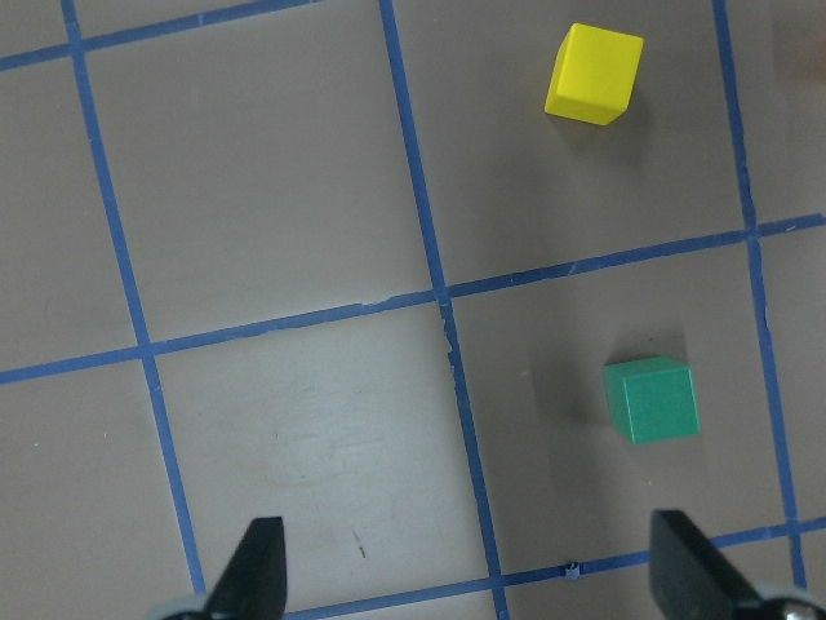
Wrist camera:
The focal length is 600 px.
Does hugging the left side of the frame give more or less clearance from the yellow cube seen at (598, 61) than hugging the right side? more
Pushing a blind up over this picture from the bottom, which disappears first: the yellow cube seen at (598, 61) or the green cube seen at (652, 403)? the green cube
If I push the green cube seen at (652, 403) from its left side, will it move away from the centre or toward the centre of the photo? away from the centre
